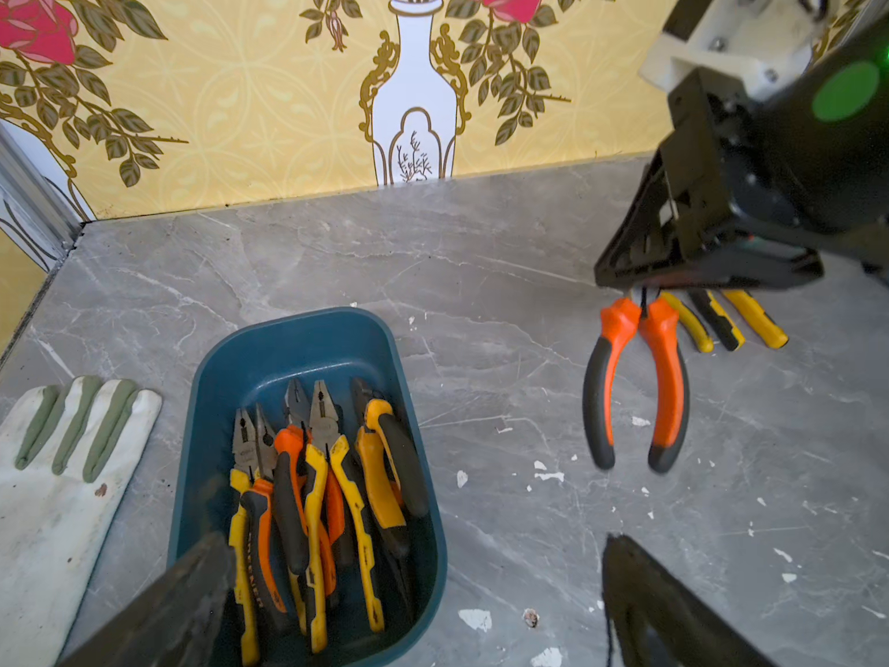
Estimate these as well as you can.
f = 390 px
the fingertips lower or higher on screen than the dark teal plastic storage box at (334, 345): lower
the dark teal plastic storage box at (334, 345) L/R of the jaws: left
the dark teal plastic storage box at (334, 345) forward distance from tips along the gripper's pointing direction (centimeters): 26.4
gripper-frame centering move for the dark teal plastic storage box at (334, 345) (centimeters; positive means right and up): -7.2, -8.8
